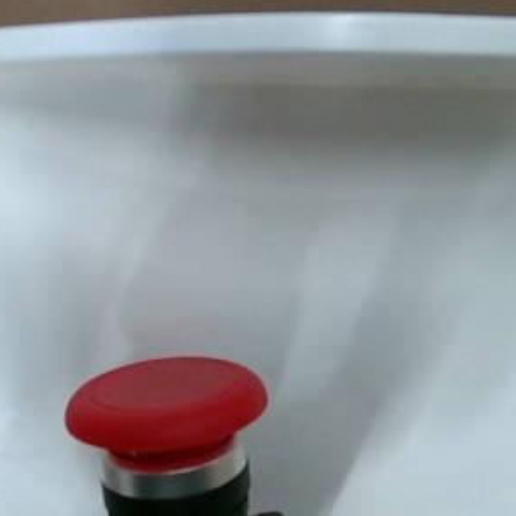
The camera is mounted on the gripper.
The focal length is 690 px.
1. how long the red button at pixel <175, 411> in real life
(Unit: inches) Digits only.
1.5
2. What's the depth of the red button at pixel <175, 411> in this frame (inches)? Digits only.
4.9
